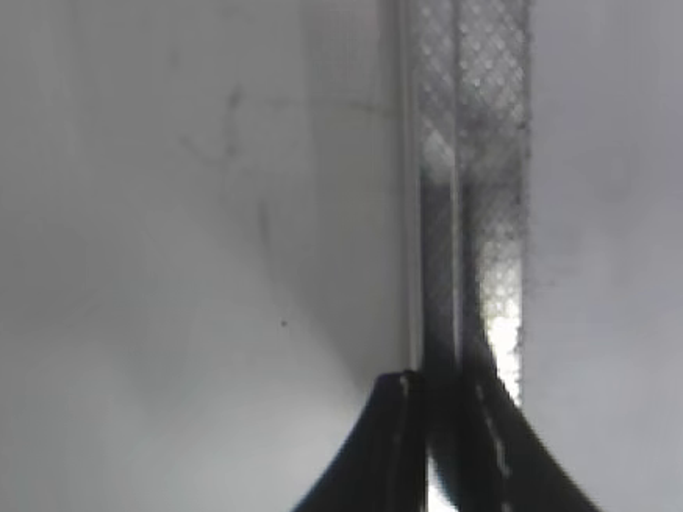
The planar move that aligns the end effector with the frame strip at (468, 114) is 0.2 inches to the right and 1.9 inches up.
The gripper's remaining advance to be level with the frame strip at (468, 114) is 0.3 inches.
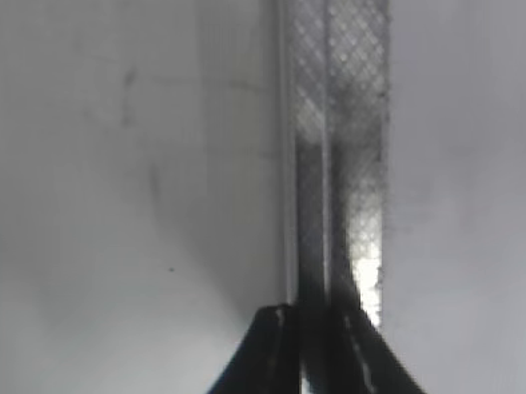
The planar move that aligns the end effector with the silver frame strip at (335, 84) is 0.2 inches to the right and 1.9 inches up.
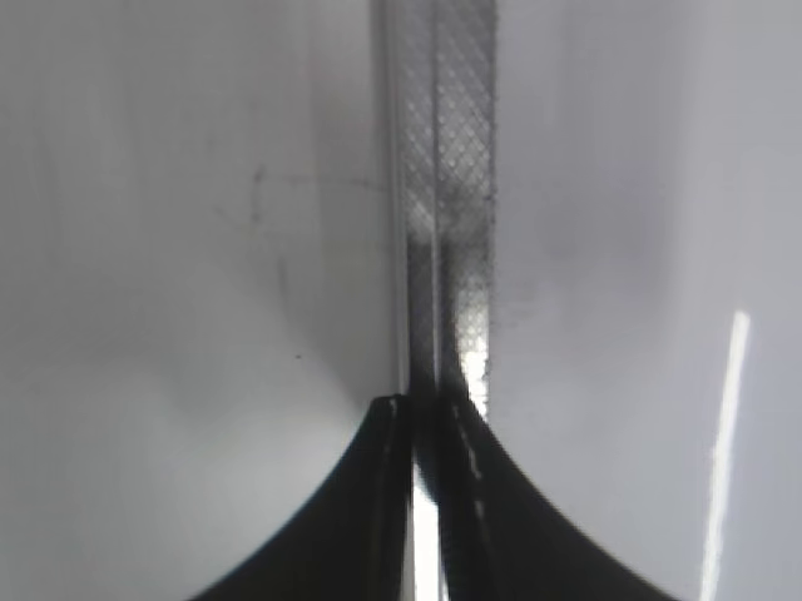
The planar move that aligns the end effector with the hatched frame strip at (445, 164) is 0.2 inches to the right and 2.1 inches up.
